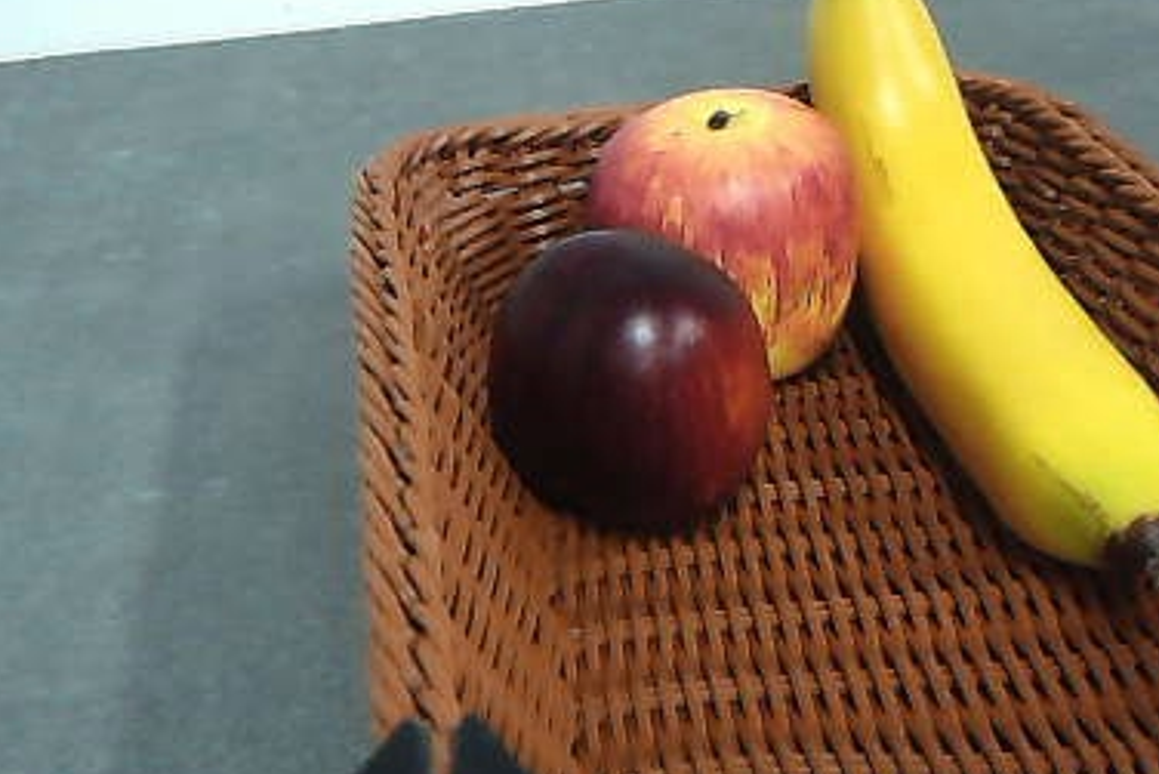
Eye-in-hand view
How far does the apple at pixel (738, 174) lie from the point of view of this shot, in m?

Somewhere near 0.33 m.

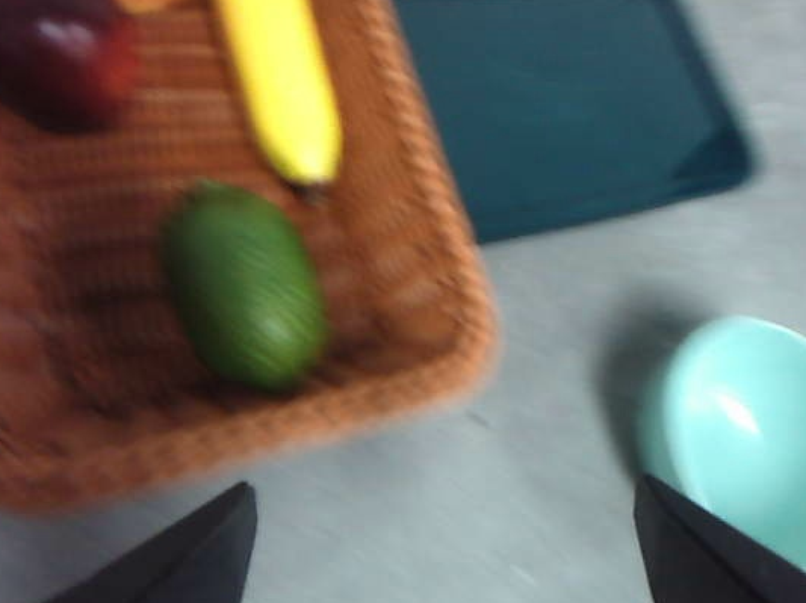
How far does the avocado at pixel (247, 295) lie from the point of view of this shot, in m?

Somewhere near 0.25 m.

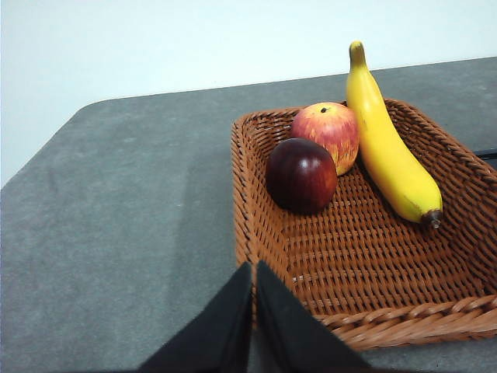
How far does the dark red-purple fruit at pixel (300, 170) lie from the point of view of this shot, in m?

Somewhere near 0.30 m.

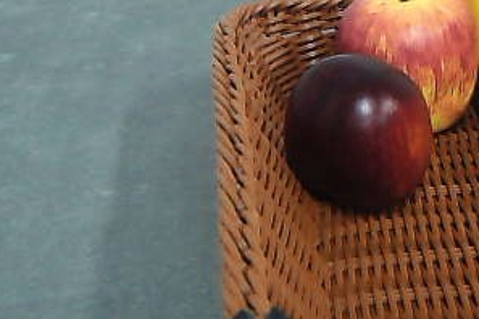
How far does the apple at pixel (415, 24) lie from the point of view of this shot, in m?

Somewhere near 0.33 m.

